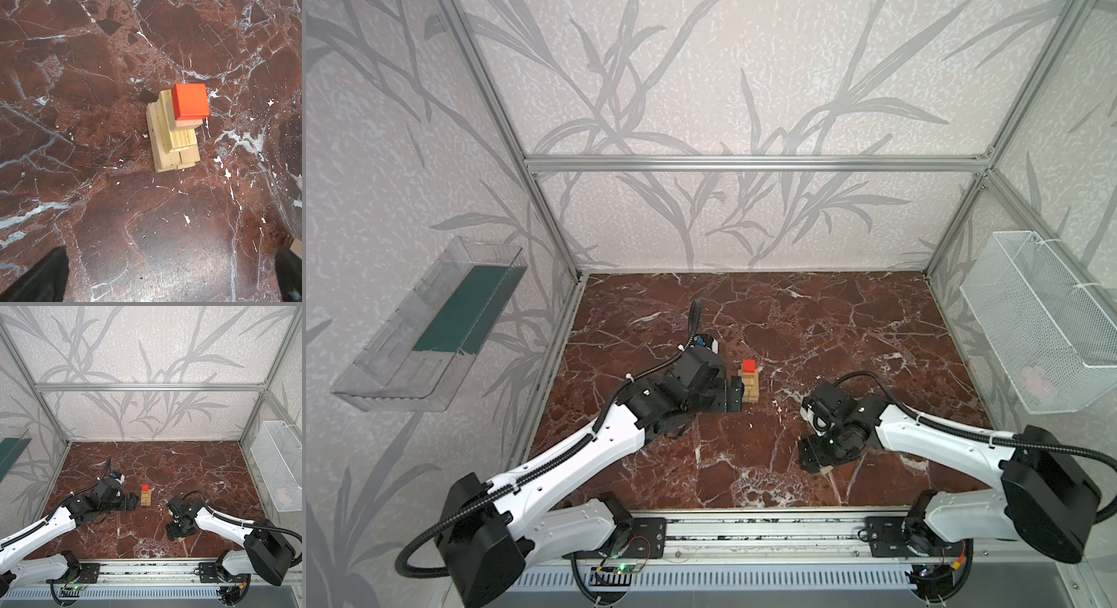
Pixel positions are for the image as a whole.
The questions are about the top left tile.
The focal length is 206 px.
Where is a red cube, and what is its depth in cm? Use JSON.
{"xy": [190, 102], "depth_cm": 19.1}
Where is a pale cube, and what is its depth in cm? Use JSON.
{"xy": [186, 124], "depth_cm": 20.1}
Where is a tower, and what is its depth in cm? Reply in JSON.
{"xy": [175, 138], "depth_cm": 21.7}
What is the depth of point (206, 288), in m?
0.26
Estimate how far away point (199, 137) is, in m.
0.29
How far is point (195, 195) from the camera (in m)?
0.27
